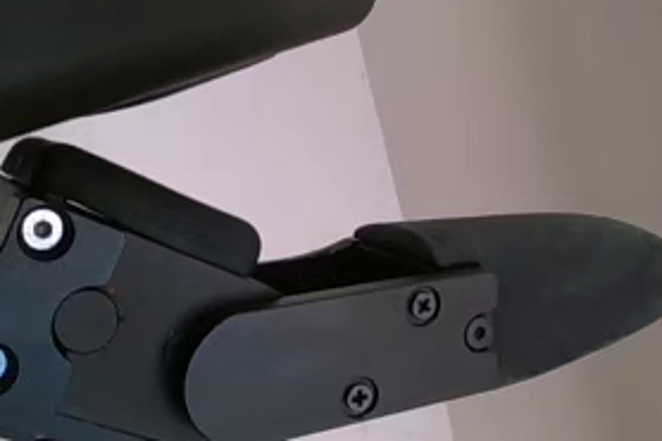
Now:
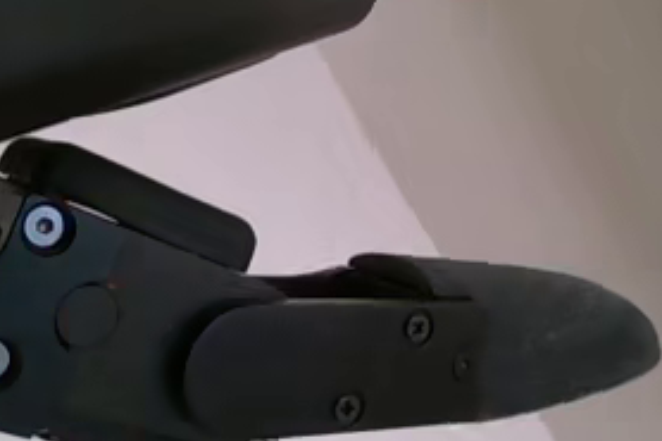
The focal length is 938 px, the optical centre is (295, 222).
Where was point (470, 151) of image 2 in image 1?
[440, 21]
